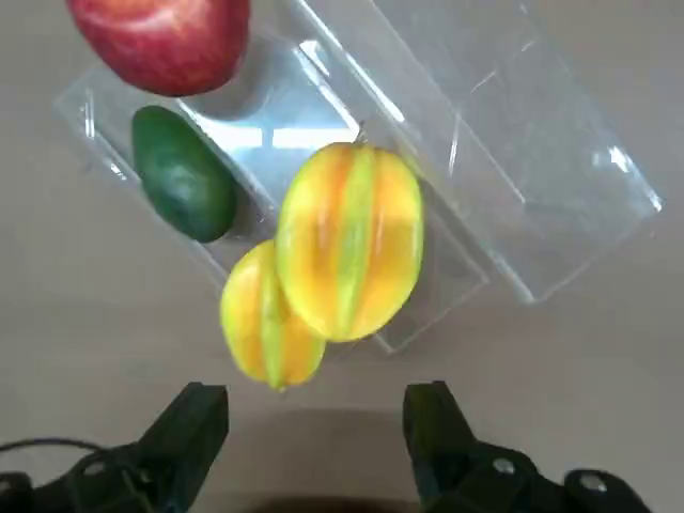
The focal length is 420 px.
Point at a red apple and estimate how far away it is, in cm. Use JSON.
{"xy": [169, 47], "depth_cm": 17.2}
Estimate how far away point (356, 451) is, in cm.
38.4
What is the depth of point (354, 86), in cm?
32.0
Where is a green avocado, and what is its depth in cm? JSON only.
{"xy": [188, 186], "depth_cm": 25.7}
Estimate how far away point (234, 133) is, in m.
0.328
